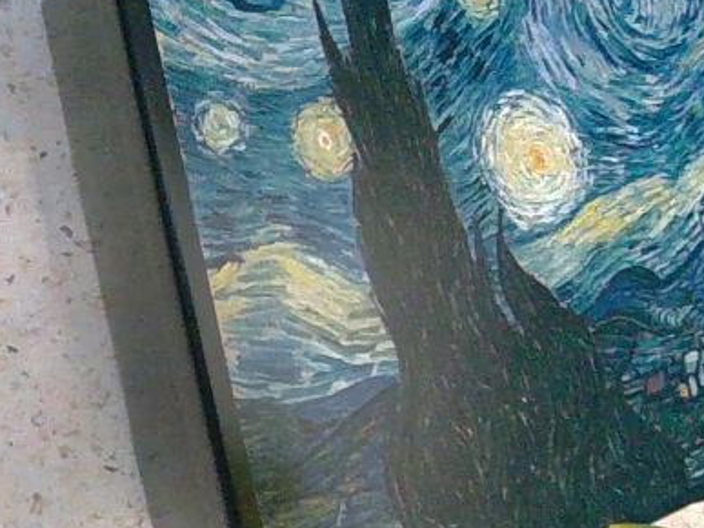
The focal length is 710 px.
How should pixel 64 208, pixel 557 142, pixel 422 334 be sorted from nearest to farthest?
pixel 422 334
pixel 557 142
pixel 64 208

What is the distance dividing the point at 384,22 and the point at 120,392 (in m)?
0.121

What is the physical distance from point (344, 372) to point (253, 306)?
22 millimetres

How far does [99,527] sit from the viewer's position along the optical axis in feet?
0.618

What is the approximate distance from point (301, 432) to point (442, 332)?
38mm

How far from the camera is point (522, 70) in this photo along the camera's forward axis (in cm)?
16.8

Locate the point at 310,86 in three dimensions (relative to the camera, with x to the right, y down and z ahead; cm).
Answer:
(-0.8, -3.5, 14.0)

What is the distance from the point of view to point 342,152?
0.466 feet

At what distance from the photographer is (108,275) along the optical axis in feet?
0.612

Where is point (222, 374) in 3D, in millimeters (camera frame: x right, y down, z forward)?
(-23, 20, 124)

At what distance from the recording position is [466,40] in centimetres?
16.1

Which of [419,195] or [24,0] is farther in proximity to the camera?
[24,0]

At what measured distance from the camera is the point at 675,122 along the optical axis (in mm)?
191

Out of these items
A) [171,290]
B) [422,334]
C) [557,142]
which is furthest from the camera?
[557,142]

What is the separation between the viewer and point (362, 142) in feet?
0.474

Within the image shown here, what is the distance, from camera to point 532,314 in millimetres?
161

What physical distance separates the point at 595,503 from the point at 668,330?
0.047m

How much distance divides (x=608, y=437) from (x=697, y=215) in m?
0.064

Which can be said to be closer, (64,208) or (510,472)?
(510,472)

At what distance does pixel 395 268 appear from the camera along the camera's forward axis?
0.475 feet

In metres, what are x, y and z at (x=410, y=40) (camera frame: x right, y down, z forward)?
(0.012, -0.047, 0.153)

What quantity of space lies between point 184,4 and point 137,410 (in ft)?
0.349

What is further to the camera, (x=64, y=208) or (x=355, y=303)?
(x=64, y=208)
